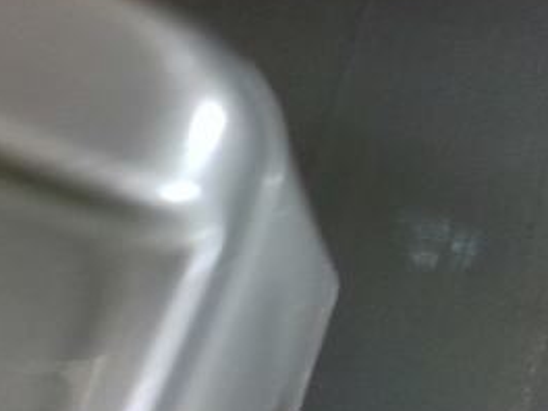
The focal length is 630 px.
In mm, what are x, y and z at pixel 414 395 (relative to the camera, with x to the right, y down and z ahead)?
(81, 109, 368)

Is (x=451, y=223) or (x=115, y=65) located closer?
(x=115, y=65)

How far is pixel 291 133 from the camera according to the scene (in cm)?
42.1

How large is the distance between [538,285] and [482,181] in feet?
0.229

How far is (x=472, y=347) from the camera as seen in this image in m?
0.368

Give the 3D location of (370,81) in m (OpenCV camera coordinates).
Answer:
(0.065, -0.083, 0.423)

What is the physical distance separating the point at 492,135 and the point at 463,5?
98 millimetres

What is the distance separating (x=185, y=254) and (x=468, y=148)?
36.5cm

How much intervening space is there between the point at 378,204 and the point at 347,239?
3.0 cm

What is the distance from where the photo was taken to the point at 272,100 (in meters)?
0.431

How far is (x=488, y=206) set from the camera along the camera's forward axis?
38.7cm

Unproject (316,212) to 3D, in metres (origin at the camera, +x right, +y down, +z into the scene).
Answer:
(0.027, 0.005, 0.404)

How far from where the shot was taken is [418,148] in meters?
0.404

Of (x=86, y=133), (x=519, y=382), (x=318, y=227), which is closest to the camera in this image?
(x=86, y=133)

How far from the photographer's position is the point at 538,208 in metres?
0.382

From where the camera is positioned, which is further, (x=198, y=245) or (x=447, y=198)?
(x=447, y=198)

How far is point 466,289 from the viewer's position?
377mm

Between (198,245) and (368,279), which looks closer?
(198,245)

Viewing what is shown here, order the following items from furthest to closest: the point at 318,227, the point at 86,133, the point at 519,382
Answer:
1. the point at 318,227
2. the point at 519,382
3. the point at 86,133

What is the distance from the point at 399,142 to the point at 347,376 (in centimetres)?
15.0

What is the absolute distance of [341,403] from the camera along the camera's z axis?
1.221ft

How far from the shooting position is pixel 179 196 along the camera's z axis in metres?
0.059

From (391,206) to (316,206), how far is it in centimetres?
4.7
